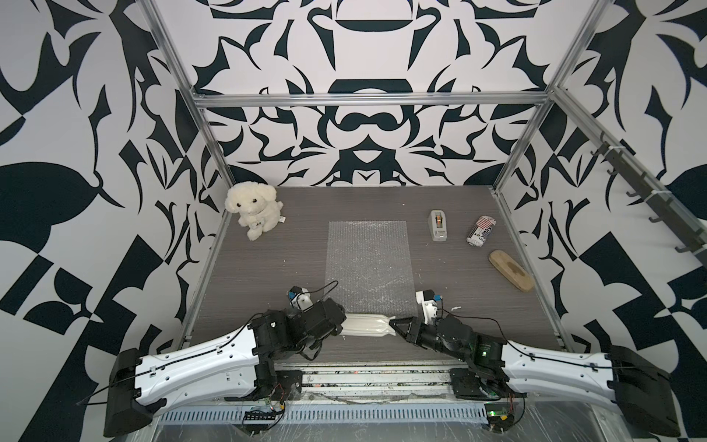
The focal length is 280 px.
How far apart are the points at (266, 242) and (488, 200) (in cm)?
95.3
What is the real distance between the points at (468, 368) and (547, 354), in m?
0.161
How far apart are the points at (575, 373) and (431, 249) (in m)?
0.573
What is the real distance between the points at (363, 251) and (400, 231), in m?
0.164
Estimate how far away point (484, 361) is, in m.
0.608
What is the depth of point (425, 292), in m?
0.766
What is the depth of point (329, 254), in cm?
101.3
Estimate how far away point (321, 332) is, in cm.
55.6
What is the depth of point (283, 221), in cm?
111.5
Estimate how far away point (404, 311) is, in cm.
88.2
